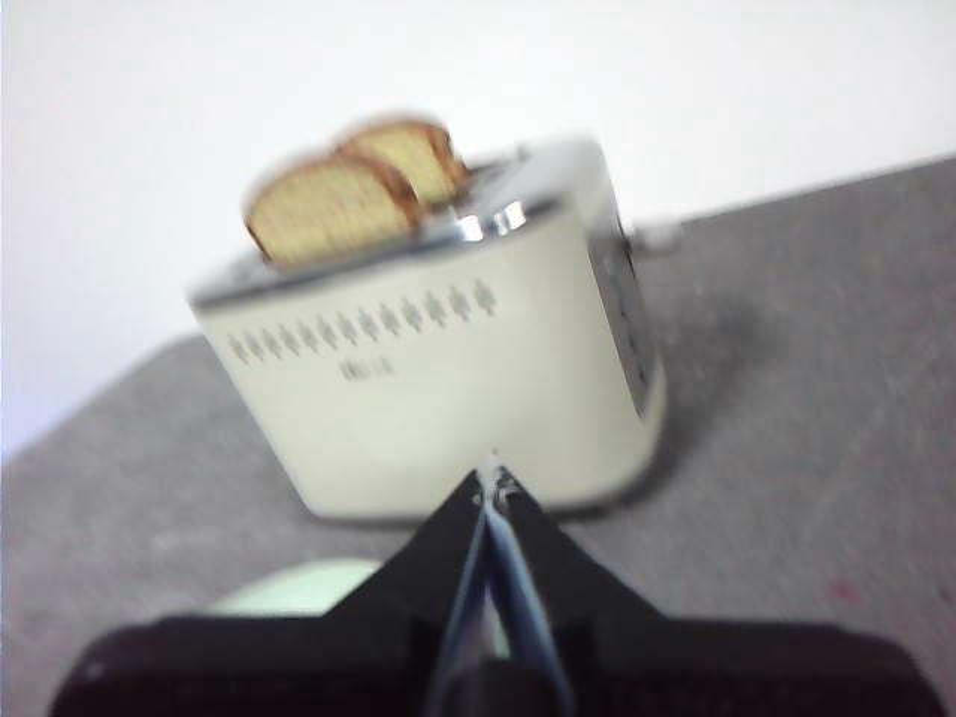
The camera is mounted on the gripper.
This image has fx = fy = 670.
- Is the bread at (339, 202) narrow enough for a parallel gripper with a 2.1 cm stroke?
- No.
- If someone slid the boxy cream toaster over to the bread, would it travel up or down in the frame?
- Up.
